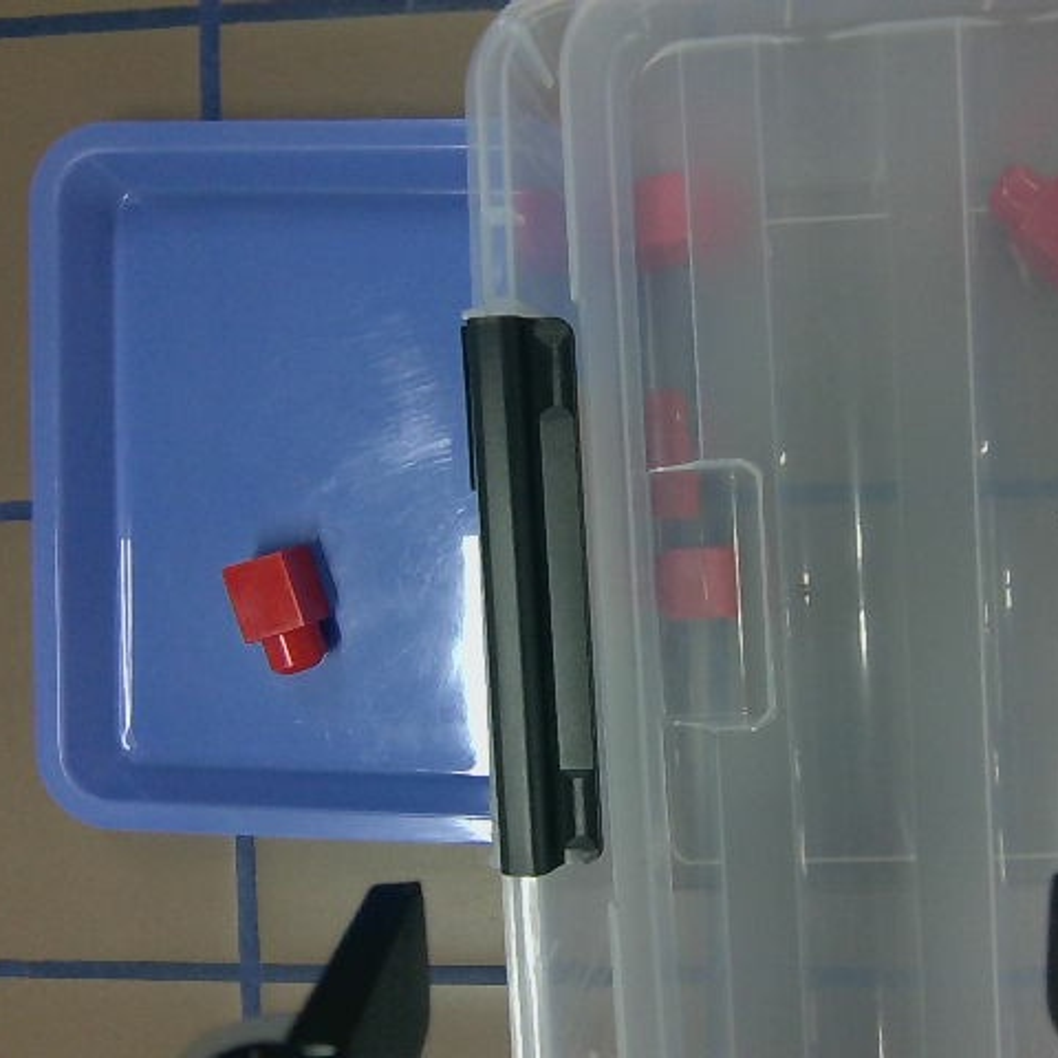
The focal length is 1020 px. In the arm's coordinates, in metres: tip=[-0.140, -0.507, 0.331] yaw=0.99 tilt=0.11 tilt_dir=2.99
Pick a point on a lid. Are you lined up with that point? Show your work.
Lid: pixel (252, 287)
Where the gripper would land: (715, 643)
Gap right in the picture ≈ -0.217 m
Gap up in the picture ≈ 0.174 m
Picture right, in the arm's axes = (cos(yaw), sin(yaw)) = (cos(0.99), sin(0.99)) = (0.549, 0.836)
Picture up, in the arm's axes = (-sin(yaw), cos(yaw)) = (-0.836, 0.549)
Move = gap right × picture right + gap up × picture up = -0.217 × (0.549, 0.836) + 0.174 × (-0.836, 0.549) = (-0.265, -0.086) m
Goal = tip + move = (-0.140, -0.507) + (-0.265, -0.086) = (-0.405, -0.593) m
Distance to move = √((-0.265)² + (-0.086)²) = 0.279 m
Lined up (within 0.02 m)? 0.279 ≥ 0.02, so no
